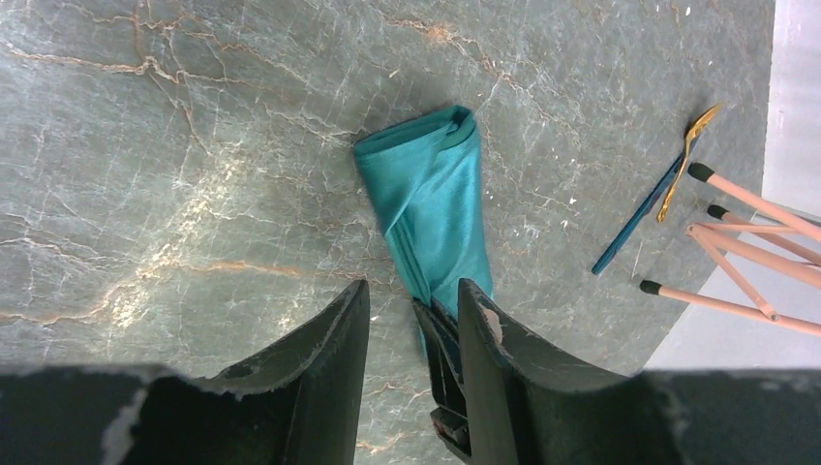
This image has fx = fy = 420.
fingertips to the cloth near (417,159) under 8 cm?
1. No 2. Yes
1
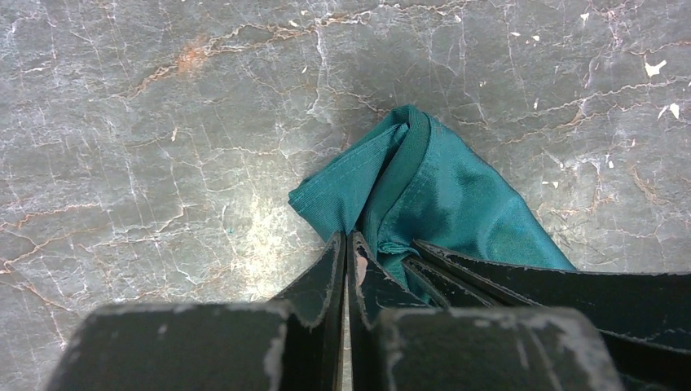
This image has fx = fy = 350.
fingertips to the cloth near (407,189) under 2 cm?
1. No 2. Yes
1
